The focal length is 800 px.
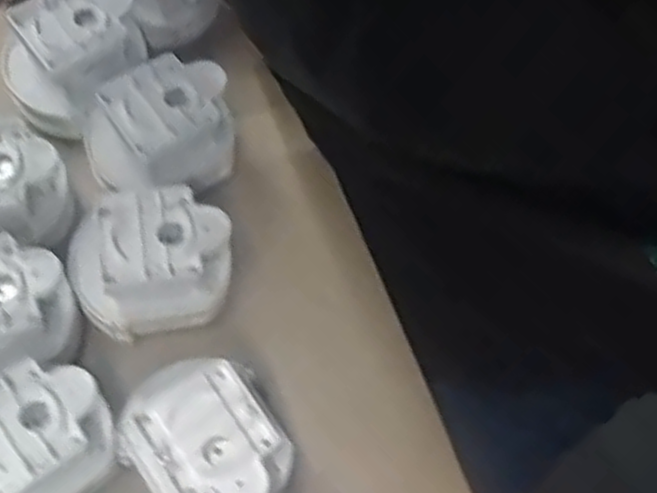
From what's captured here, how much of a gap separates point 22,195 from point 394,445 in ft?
0.645

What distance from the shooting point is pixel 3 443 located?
29.0cm

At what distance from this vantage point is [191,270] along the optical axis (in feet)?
1.096

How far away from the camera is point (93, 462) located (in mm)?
306

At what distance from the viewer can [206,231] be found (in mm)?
341

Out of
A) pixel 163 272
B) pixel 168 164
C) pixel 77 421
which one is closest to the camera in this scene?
pixel 77 421

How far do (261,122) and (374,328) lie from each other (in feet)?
0.422

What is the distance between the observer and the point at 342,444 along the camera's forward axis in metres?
0.351

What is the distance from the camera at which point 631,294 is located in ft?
0.846

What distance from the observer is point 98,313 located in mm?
338

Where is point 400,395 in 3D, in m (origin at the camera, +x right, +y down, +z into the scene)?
(0.033, 0.068, 0.363)

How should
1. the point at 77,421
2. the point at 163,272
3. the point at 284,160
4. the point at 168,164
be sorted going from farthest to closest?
the point at 284,160
the point at 168,164
the point at 163,272
the point at 77,421

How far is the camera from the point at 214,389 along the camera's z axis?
12.15 inches

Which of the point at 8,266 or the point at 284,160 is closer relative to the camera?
the point at 8,266

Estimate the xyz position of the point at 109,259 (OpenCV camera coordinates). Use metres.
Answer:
(-0.092, 0.005, 0.332)

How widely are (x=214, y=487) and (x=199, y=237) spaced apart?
0.349ft

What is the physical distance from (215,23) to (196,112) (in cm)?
9.0

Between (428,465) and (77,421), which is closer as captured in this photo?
(77,421)

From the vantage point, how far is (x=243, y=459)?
296mm

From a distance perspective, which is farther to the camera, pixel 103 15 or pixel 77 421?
pixel 103 15

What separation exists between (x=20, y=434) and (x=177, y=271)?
0.294 ft

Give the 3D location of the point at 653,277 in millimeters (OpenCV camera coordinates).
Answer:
(97, 10, 244)

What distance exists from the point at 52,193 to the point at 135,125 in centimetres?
4.9
